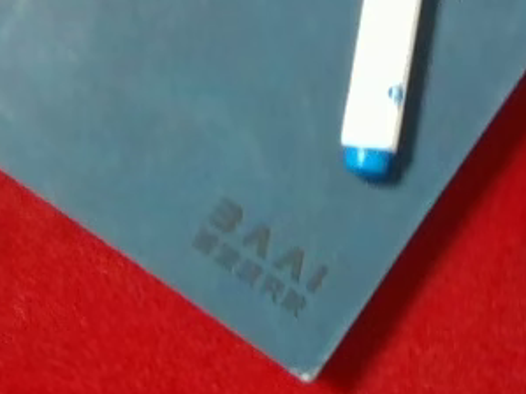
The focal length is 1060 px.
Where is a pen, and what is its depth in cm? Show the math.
Pixel: (380, 104)
Endpoints: (359, 22), (416, 32)
Apparent size = √((416 − 359)² + (32 − 22)²) = 58 px
Real size ≈ 1.7 cm
Distance = focal length × real size / apparent size = 1060 × 1.7 / 58 = 31.1 cm
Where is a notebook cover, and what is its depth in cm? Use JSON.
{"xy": [145, 64], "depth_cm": 33.2}
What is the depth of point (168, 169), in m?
0.33
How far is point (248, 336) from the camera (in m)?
0.33
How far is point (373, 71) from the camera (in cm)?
30.7
